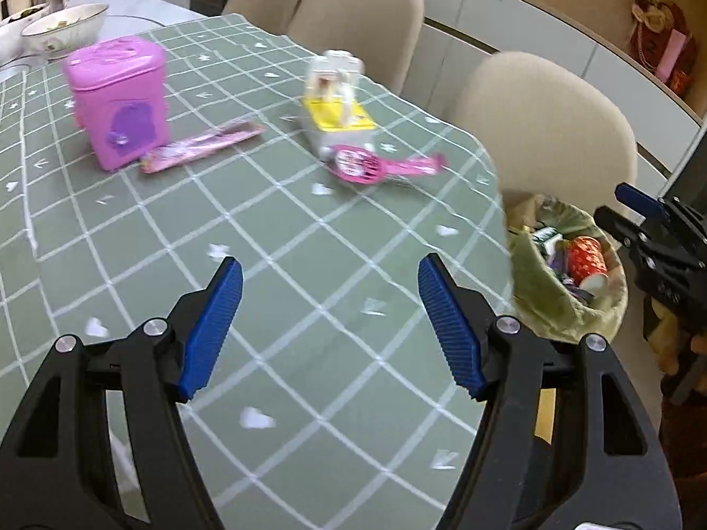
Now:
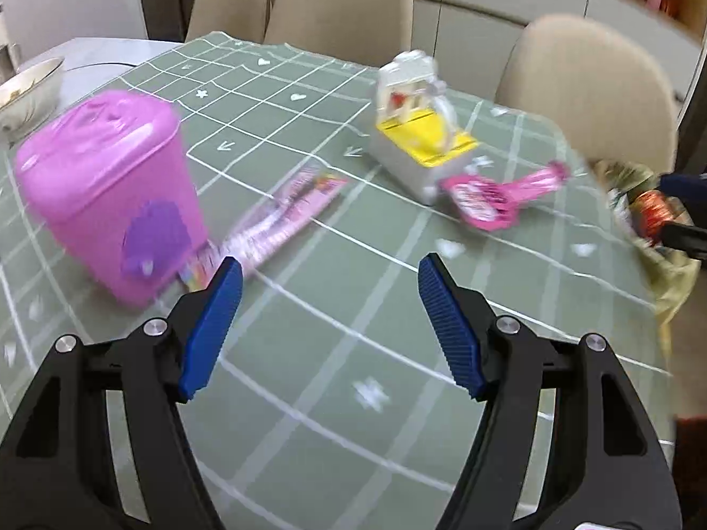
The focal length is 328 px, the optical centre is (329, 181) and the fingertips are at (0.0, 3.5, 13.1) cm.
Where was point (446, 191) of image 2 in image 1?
[334, 152]
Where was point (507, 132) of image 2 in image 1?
[428, 135]
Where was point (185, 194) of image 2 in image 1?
[160, 104]
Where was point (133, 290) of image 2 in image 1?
[110, 154]
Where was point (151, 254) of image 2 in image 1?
[127, 134]
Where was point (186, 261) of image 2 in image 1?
[147, 150]
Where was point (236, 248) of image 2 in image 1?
[178, 146]
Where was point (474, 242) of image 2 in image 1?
[346, 193]
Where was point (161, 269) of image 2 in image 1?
[130, 148]
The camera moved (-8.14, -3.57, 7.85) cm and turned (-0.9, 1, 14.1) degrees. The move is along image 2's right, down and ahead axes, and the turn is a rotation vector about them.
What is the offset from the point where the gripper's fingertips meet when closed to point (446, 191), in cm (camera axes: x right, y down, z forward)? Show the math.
Match in image 1: (334, 152)
Lens distortion: small
Without the rotation = (334, 152) rotated by (0.9, -1, -14.1) degrees = (320, 147)
Shift in x = 320 - 446 = -126 px
Pixels from centre = 320 - 329 = -9 px
Depth = (focal length * move right - pixels from centre * move ahead) / shift = (328 * (-8.14) - (-9) * 7.85) / (-126) = (-2669.92 - (-70.65)) / (-126) = -2599.27 / (-126) = 20.6 cm
Right of the camera ≈ 7.7 cm
Down from the camera ≈ 0.7 cm
Offset = (right, down, depth) - fingertips = (7.7, 0.7, 20.6) - (0.0, 3.5, 13.1) = (7.7, -2.8, 7.5) cm
If I closed now, would that point be between the fingertips? no
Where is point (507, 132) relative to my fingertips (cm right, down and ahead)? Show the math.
Match in image 1: (428, 135)
Lens distortion: too large to triangulate
Depth by eye ≈ 27.9 cm
Right of the camera ≈ 17.1 cm
Down from the camera ≈ -4.8 cm
Offset = (right, down, depth) - fingertips = (17.1, -4.8, 27.9) - (0.0, 3.5, 13.1) = (17.1, -8.3, 14.8) cm
If I closed now, would that point be between the fingertips? no
